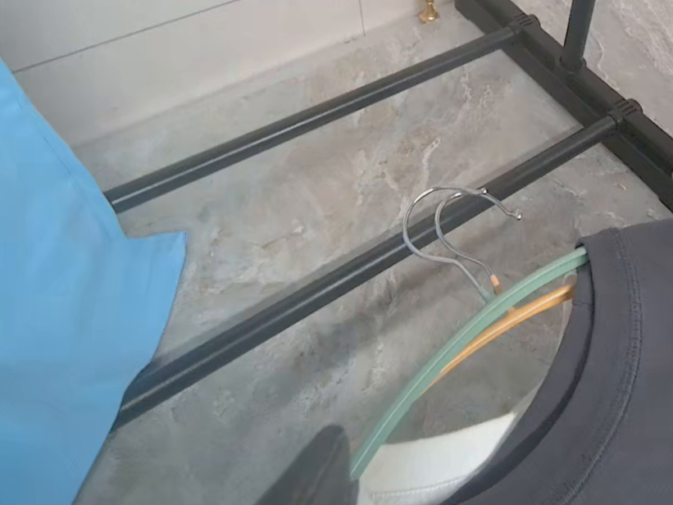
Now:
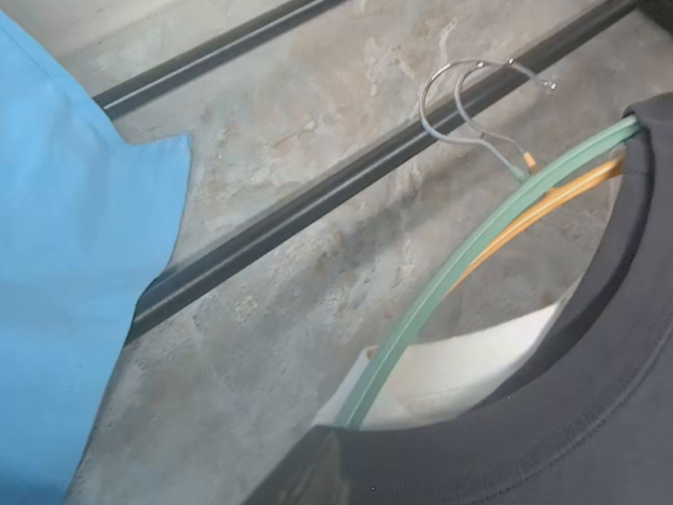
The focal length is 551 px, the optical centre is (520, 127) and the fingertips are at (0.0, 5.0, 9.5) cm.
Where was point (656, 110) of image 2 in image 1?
[601, 245]
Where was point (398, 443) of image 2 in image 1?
out of view
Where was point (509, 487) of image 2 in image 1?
out of view
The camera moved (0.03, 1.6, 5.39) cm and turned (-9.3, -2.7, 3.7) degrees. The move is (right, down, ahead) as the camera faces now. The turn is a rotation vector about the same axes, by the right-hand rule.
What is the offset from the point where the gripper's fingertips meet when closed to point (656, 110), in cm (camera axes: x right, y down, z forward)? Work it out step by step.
Match in image 1: (601, 245)
Lens distortion: small, but non-square pixels can throw off triangulation
Depth: about 25.7 cm
Right of the camera = (x - centre x) * depth / focal length = (656 - 520) * 25.7 / 551 = 6.3 cm
Down from the camera = (y - centre y) * depth / focal length = (110 - 127) * 25.7 / 551 = -0.8 cm
From the fingertips = (right, down, depth) - fingertips = (6.3, -0.8, 25.7) - (0.0, 5.0, 9.5) = (6.3, -5.8, 16.2) cm
Would closing now pinch that exact spot? no
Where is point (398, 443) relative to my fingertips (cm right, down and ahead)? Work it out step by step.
Match in image 1: out of view, so can't triangulate
Depth: about 17.6 cm
Right of the camera: about -3.9 cm
Down from the camera: about 9.4 cm
From the fingertips = (right, down, depth) - fingertips = (-3.9, 9.4, 17.6) - (0.0, 5.0, 9.5) = (-3.9, 4.4, 8.1) cm
Would closing now pinch that exact spot? no
